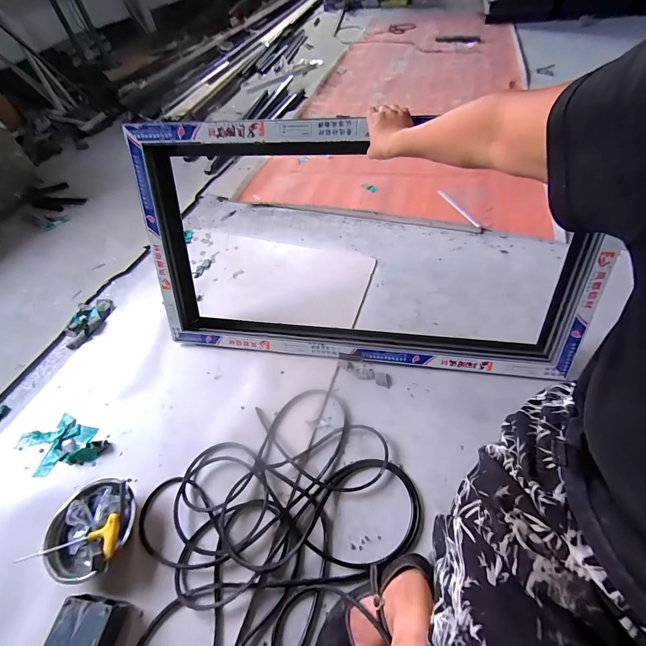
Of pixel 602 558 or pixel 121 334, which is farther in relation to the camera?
pixel 121 334

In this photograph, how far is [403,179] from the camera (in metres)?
1.436

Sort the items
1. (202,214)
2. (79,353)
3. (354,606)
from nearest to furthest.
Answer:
(354,606), (79,353), (202,214)

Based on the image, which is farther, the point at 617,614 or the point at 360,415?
the point at 360,415

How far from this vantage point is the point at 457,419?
77.1cm

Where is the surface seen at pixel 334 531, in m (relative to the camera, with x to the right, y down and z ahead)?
(0.023, 0.439, 0.657)

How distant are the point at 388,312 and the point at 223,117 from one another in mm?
2125

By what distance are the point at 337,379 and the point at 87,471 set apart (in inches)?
26.23

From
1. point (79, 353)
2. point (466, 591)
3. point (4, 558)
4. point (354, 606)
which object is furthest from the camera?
point (79, 353)

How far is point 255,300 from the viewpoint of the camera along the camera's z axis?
1.075 m

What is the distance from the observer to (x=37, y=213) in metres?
1.539

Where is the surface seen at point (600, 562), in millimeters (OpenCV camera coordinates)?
(231, 199, 259)

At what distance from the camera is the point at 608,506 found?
0.862 feet

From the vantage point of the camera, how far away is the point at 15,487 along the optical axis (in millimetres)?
774

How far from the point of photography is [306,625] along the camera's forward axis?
571 mm

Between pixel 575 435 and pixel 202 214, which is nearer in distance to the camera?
pixel 575 435

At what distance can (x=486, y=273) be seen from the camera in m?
1.071

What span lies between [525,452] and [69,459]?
39.01 inches

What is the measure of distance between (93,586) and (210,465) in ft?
0.939

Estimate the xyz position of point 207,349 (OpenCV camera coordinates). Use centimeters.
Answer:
(-35.7, 8.1, 96.0)

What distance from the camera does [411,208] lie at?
4.561 feet

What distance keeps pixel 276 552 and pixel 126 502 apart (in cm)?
35.7

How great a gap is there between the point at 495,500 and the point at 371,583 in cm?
38.0
